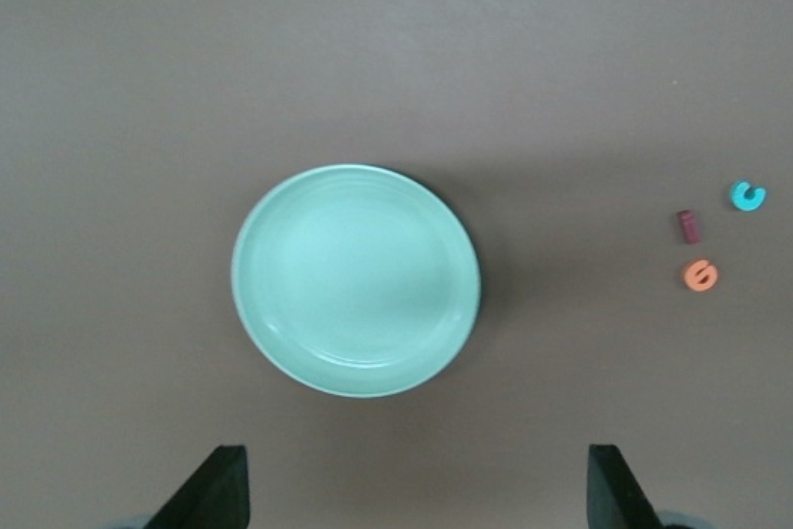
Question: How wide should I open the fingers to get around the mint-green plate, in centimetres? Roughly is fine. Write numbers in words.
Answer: twenty centimetres

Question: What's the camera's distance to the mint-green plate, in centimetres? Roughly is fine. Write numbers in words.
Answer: forty-eight centimetres

